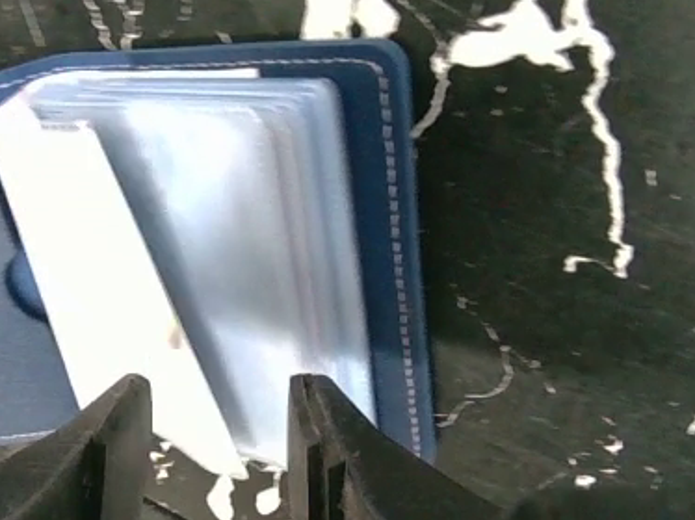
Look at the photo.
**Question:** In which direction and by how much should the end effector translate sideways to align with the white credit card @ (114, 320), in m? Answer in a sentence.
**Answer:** The left/right displacement of the white credit card @ (114, 320) relative to the tool tip is 0.025 meters to the left.

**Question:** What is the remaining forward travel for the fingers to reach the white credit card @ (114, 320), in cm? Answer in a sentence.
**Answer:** Looking down the gripper's axis, the fingertips are behind the white credit card @ (114, 320) by 2.3 centimeters.

